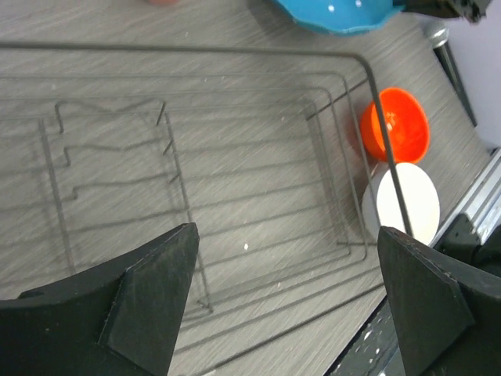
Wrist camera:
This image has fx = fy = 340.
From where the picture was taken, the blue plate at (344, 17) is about forty-two centimetres away.
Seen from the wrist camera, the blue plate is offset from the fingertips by seven centimetres right.
